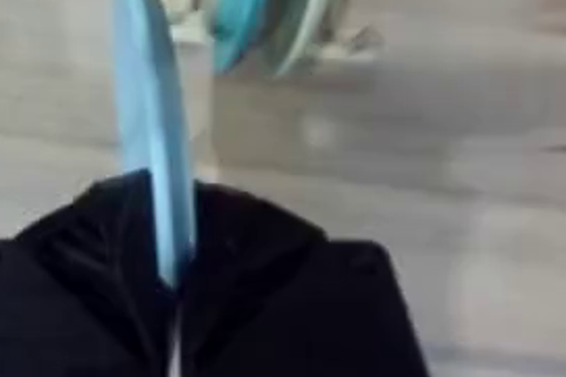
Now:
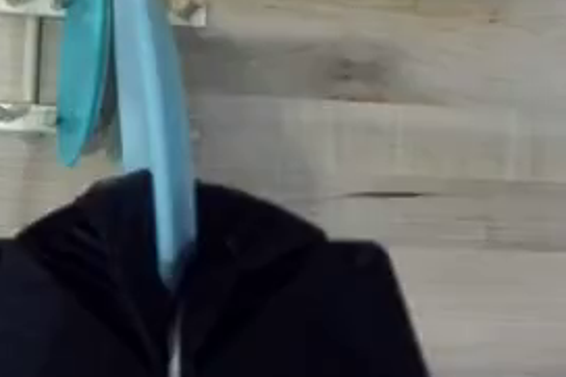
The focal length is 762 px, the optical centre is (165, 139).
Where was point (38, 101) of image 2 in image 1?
[197, 8]
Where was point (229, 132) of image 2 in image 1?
[414, 60]
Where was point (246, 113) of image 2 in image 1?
[436, 40]
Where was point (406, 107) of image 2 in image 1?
out of view
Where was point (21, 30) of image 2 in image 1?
out of view
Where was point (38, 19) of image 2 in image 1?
out of view
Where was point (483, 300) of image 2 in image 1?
out of view
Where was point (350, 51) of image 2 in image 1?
out of view
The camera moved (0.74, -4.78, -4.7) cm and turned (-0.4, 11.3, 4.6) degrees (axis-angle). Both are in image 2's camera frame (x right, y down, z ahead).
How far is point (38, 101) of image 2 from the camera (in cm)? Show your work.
In image 1: (197, 8)
Lens distortion: small
With the camera's turn undone = (197, 8) rotated by (0.4, -11.3, -4.6) degrees = (35, 5)
Shift in y = 5 − 101 = -96 px
Pixels from centre = 5 − 139 = -134 px
Depth = (focal length × move down − pixels from centre × move ahead) ÷ shift = (762 × (-4.78) − (-134) × (-4.7)) ÷ (-96) = (-3642.36 − 629.8) ÷ (-96) = -4272.16 ÷ (-96) = 44.5 cm
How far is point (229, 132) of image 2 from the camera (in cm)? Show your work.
In image 1: (414, 60)
Lens distortion: small
With the camera's turn undone = (414, 60) rotated by (0.4, -11.3, -4.6) degrees = (249, 45)
Shift in y = 45 − 132 = -87 px
Pixels from centre = 45 − 139 = -94 px
Depth = (focal length × move down − pixels from centre × move ahead) ÷ shift = (762 × (-4.78) − (-94) × (-4.7)) ÷ (-87) = (-3642.36 − 441.8) ÷ (-87) = -4084.16 ÷ (-87) = 46.9 cm
